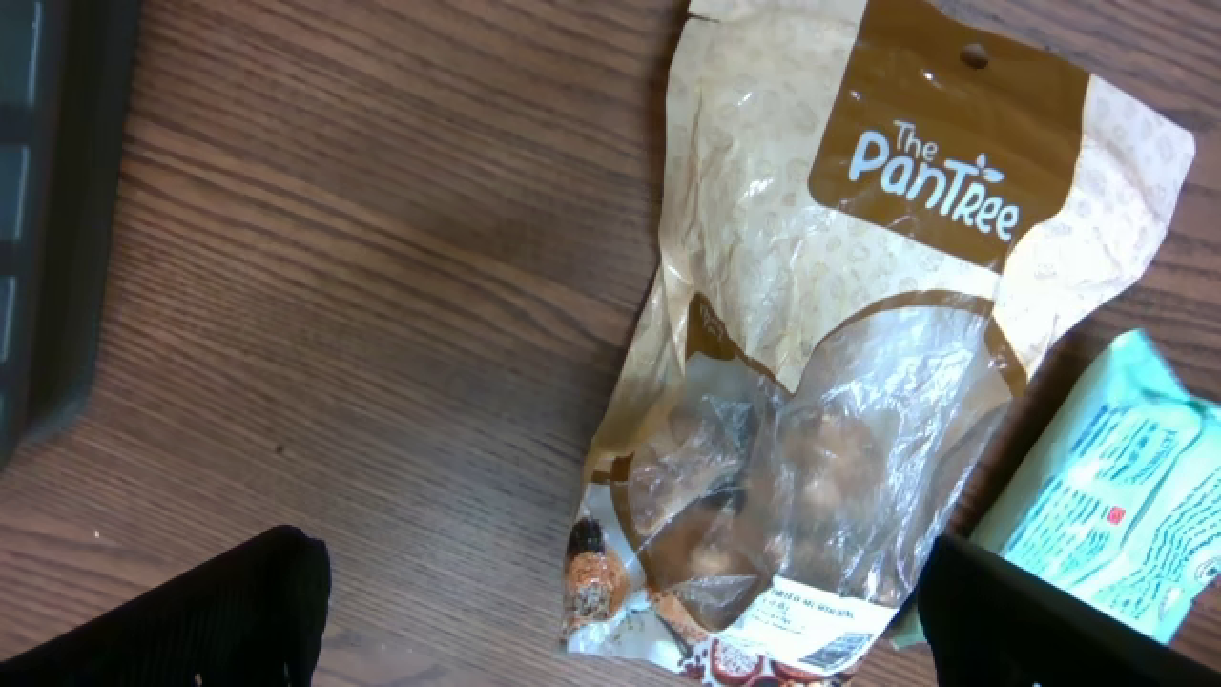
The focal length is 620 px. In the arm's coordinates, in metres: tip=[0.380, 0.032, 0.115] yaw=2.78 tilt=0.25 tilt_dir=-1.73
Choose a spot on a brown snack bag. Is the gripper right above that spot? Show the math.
Brown snack bag: pixel (922, 184)
Going straight down, the gripper lands at: (627, 376)
Error right in the image ≈ 0.075 m
Error up in the image ≈ 0.061 m
Image right, in the arm's axes = (cos(yaw), sin(yaw)) = (cos(2.78), sin(2.78)) = (-0.935, 0.354)
Image up, in the arm's axes = (-sin(yaw), cos(yaw)) = (-0.354, -0.935)
Move = error right × image right + error up × image up = 0.075 × (-0.935, 0.354) + 0.061 × (-0.354, -0.935) = (-0.092, -0.030) m
Target = tip + move = (0.380, 0.032) + (-0.092, -0.030) = (0.288, 0.002) m
Distance to move = √((-0.092)² + (-0.030)²) = 0.097 m
Lined up (within 0.02 m)? 0.097 ≥ 0.02, so no
